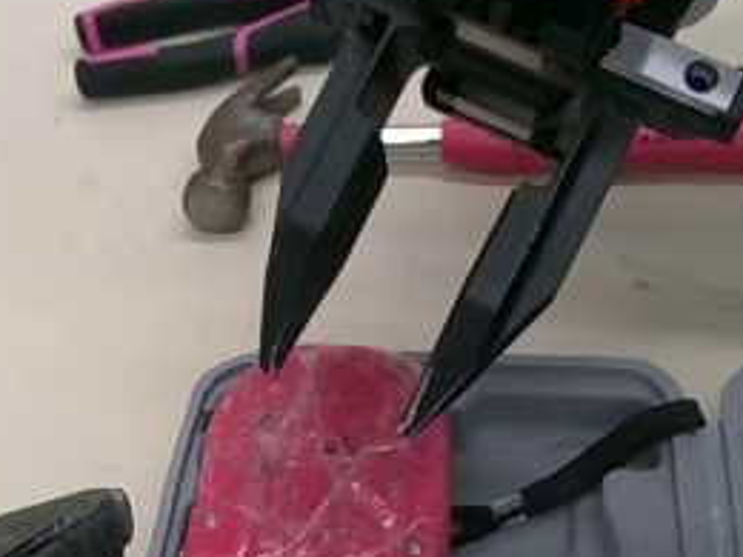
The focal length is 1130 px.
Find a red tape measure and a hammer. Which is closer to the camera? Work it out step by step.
Red tape measure: at (321, 478), depth ≈ 25.4 cm
Hammer: at (241, 161), depth ≈ 35.0 cm
Comparison: 25.4 < 35.0
Closer: red tape measure
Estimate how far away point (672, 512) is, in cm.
24.9
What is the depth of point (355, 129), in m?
0.21
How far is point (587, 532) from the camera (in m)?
0.26
